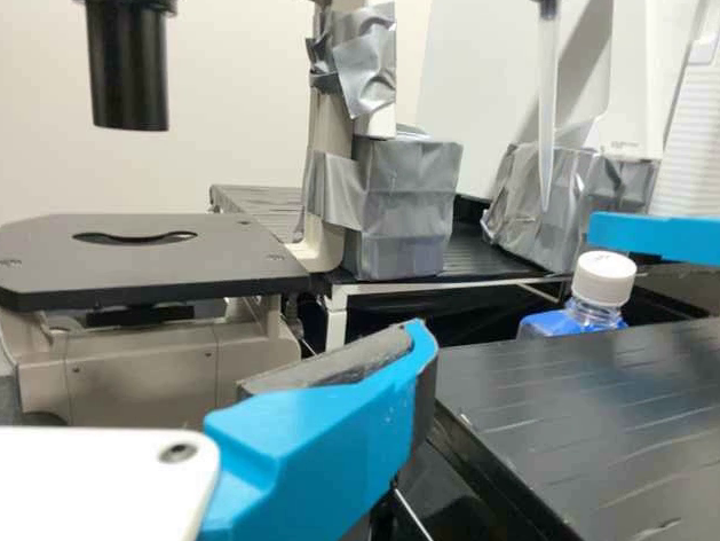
Euclidean the surface at column 483, row 118–the surface at column 513, row 70 - 6.6 centimetres
viewer distance to the surface at column 513, row 70 - 58.1 centimetres
range the surface at column 422, row 169 to the surface at column 231, row 386 - 21.5 centimetres
the surface at column 231, row 386 depth (from camera) - 35.4 centimetres
depth of the surface at column 422, row 169 - 38.6 centimetres
line length the surface at column 714, row 439 to the surface at column 37, row 40 - 116.4 centimetres
front-most of the surface at column 548, row 460, the surface at column 483, row 118 - The surface at column 548, row 460
